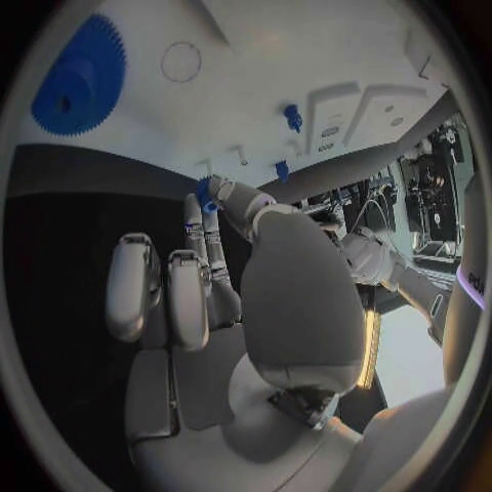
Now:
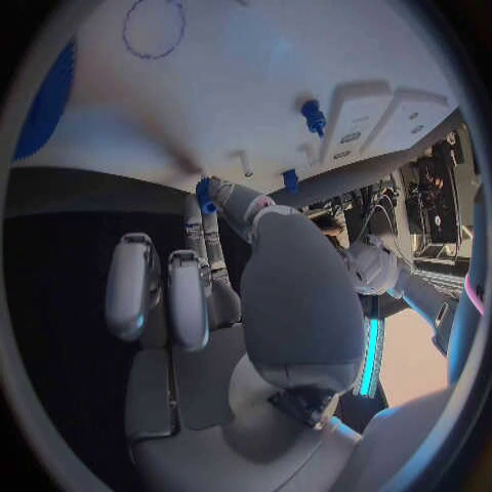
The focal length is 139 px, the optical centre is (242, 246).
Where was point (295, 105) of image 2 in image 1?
[279, 109]
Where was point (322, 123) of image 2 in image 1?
[299, 122]
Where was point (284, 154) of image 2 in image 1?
[274, 147]
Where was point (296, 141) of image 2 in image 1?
[283, 137]
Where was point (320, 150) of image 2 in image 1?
[305, 143]
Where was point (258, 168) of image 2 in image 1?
[253, 159]
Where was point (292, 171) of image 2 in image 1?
[283, 162]
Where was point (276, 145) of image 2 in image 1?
[266, 140]
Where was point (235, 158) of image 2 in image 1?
[233, 151]
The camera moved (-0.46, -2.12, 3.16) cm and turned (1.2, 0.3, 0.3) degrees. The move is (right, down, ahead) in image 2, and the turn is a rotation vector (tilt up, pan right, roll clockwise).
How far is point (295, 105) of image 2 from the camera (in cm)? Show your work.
Match in image 1: (279, 109)
Lens distortion: too large to triangulate
Depth ≈ 7.4 cm
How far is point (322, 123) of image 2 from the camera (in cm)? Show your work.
Match in image 1: (299, 122)
Lens distortion: too large to triangulate
Depth ≈ 7.5 cm
